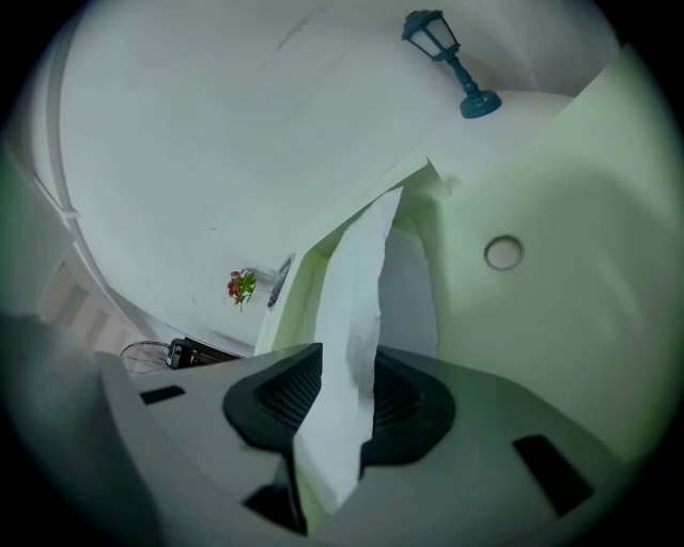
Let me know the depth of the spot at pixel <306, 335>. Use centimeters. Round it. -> 19cm
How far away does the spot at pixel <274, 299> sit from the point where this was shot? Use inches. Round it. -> 15in
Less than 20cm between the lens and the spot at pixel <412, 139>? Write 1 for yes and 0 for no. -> 0
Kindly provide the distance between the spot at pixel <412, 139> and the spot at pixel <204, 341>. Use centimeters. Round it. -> 206cm
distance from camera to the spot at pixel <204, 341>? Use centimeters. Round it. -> 125cm
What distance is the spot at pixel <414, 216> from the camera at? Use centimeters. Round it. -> 16cm
